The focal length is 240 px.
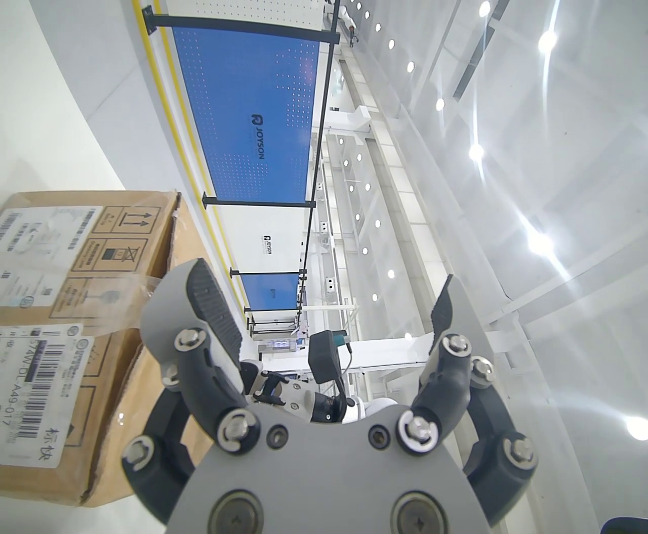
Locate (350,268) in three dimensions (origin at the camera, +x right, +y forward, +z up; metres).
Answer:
(0.857, 10.044, -0.053)

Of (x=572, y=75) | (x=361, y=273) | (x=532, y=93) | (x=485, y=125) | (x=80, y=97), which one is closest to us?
(x=80, y=97)

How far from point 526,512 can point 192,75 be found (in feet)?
27.28

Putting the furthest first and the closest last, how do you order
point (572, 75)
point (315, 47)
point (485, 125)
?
point (485, 125)
point (572, 75)
point (315, 47)

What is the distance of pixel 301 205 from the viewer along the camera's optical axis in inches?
104.80

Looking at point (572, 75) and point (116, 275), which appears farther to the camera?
point (572, 75)

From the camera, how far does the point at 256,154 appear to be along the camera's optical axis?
2.14m

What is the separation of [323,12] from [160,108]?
4.024ft

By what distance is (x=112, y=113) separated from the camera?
111.1cm

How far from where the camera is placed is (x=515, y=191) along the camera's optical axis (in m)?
4.95

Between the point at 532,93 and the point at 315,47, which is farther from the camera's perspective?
the point at 532,93

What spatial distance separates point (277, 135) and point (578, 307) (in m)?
5.20

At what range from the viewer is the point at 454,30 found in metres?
5.40

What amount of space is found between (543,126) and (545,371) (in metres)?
4.58

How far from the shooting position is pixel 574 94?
3338 millimetres

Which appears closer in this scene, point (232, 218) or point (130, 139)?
point (130, 139)

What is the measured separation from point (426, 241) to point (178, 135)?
24.177 ft

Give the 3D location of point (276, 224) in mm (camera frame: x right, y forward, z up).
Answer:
(-637, 2890, 507)

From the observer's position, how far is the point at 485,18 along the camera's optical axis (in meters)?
4.51

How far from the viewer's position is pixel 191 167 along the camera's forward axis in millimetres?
2081

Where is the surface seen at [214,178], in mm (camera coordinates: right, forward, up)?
(-1113, 2294, 853)

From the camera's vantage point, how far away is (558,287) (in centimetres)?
418.3

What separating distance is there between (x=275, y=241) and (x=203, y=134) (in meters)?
1.47
